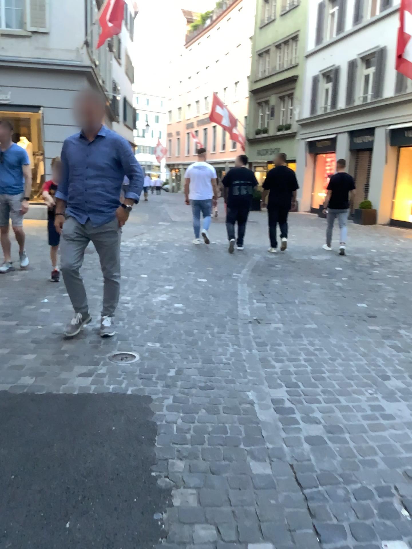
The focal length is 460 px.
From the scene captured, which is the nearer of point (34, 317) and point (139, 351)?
point (139, 351)

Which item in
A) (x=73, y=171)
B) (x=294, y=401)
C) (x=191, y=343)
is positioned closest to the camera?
(x=294, y=401)

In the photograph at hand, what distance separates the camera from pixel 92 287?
4867 mm

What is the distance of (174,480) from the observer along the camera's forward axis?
1916mm

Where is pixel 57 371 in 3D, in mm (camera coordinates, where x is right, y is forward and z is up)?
(-921, 2885, -642)

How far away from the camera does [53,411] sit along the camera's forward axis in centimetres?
239

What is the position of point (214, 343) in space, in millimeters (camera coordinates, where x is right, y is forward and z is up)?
(74, 3592, -582)

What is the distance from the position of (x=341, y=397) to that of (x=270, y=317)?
164cm

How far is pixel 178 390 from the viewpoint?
273cm

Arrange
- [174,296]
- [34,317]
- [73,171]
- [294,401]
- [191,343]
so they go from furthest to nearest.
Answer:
[174,296]
[34,317]
[191,343]
[73,171]
[294,401]

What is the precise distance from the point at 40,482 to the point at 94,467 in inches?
8.6

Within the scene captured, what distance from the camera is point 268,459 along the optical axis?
210 cm

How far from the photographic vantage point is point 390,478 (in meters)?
1.99

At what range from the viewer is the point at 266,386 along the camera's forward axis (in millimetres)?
2869

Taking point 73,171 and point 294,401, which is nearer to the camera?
point 294,401

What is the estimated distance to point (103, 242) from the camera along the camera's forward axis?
11.1 ft

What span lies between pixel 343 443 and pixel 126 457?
1.03m

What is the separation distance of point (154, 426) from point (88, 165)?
188 centimetres

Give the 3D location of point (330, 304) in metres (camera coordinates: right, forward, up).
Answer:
(1.31, 4.83, -0.38)

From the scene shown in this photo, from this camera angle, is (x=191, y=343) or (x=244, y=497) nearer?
(x=244, y=497)

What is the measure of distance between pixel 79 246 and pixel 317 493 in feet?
7.73

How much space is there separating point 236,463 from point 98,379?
3.58ft

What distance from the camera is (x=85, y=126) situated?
3154 mm
